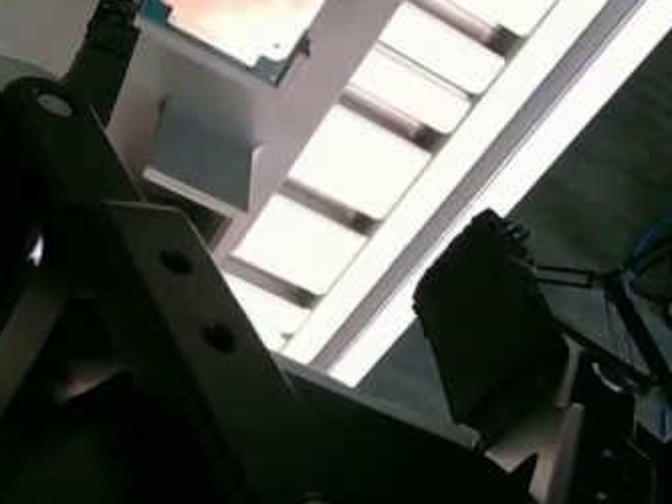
Q: camera to pixel 404,369 distance pls
A: 154.7 cm.
Q: camera to pixel 301,232 distance pls
A: 29.3 cm.
Q: camera to pixel 533,460 distance pls
A: 11.7 cm.
Q: camera to pixel 321,353 distance pls
A: 33.0 cm.
Q: camera to pixel 509,365 distance pls
A: 13.0 cm.
